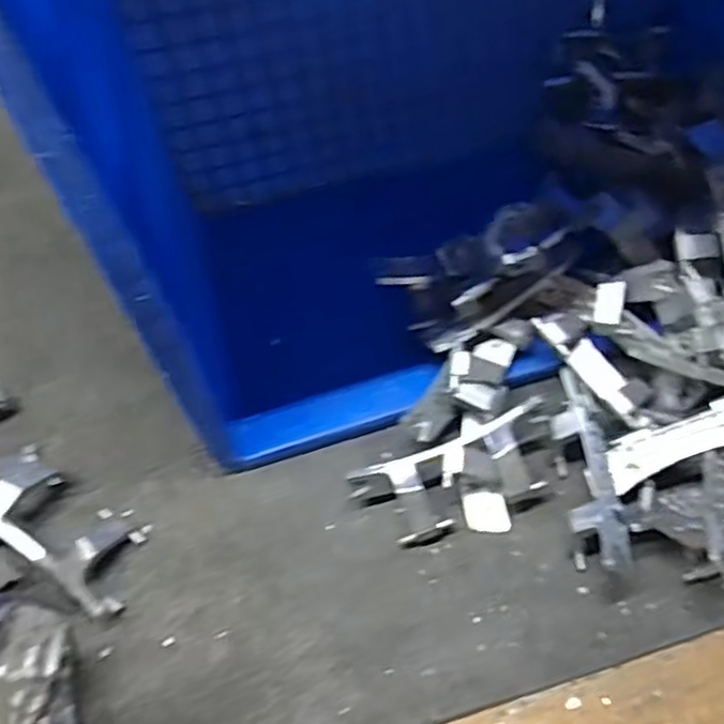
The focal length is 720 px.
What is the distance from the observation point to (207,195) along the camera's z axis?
69.9 centimetres

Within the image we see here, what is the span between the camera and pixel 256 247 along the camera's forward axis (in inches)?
29.52

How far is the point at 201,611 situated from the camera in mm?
528

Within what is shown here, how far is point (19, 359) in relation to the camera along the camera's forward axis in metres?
0.67

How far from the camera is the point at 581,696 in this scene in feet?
1.49

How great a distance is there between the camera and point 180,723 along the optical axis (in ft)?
1.59

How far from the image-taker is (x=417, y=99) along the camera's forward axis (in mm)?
687

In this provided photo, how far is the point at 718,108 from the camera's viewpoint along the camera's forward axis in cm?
60.8

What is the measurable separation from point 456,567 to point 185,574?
194mm

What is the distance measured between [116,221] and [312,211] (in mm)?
390

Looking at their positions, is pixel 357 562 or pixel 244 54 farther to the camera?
pixel 244 54

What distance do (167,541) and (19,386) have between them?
20.8 centimetres

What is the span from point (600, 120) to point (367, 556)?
42.8 cm

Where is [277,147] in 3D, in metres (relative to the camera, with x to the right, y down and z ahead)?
(-0.078, -0.210, 0.701)

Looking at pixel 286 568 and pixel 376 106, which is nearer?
pixel 286 568

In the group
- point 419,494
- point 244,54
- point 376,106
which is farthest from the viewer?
point 376,106

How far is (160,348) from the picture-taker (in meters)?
0.45

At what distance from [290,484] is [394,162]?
0.36 meters

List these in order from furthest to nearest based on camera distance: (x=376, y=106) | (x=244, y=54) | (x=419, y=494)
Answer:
(x=376, y=106)
(x=244, y=54)
(x=419, y=494)

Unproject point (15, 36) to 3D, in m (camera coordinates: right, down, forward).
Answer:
(-0.135, -0.130, 0.295)

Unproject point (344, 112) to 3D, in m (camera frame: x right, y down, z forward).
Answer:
(-0.015, -0.242, 0.692)

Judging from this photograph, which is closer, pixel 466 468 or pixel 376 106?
pixel 466 468

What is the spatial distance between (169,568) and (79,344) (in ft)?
0.78
